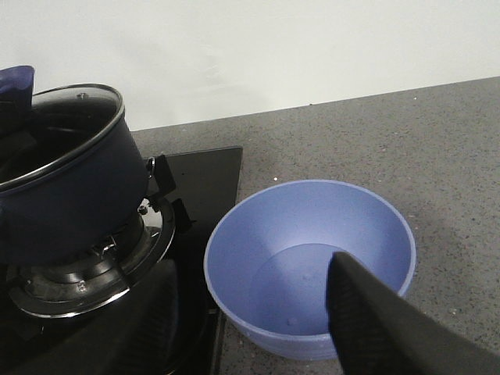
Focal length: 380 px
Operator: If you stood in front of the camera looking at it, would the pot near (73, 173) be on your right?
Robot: yes
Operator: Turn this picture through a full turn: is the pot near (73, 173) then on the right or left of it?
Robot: left
